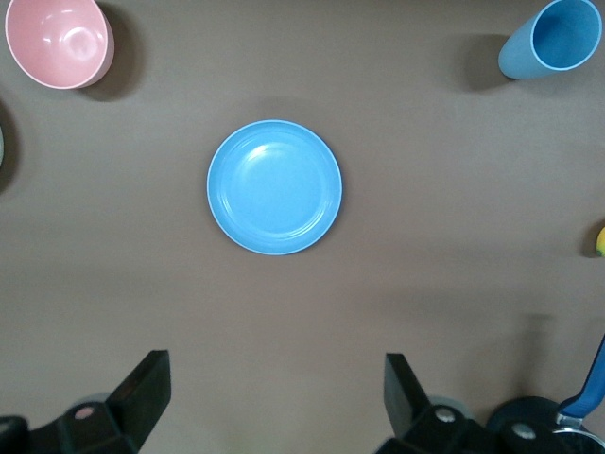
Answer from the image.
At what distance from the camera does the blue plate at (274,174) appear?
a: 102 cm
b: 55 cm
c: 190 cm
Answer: b
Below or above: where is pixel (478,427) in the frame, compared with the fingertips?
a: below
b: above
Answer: a
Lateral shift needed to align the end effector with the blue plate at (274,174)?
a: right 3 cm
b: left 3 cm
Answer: b
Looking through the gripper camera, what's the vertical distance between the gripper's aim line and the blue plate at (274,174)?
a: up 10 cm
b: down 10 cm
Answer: a
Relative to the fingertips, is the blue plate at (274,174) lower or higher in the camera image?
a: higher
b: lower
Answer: a
